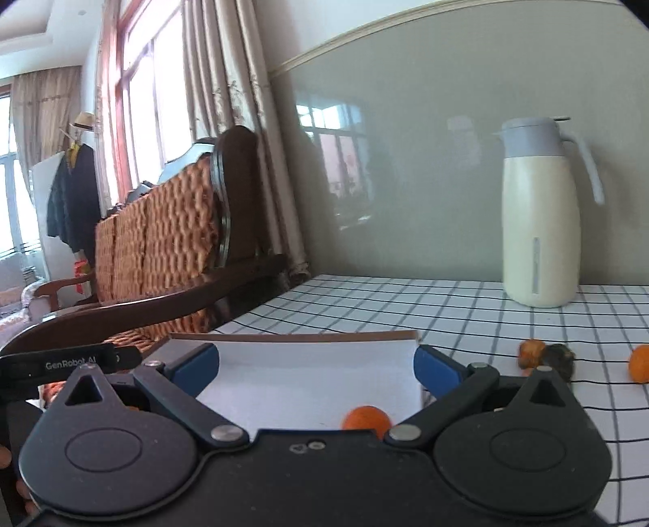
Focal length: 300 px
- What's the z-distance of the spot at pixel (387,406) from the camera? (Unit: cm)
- 25.1 cm
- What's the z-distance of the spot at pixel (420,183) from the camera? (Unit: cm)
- 54.8 cm
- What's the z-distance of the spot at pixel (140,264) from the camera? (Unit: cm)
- 97.7 cm
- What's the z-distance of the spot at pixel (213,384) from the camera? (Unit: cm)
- 32.9 cm
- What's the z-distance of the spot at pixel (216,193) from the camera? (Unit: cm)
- 66.2 cm
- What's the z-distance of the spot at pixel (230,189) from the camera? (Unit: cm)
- 65.2 cm
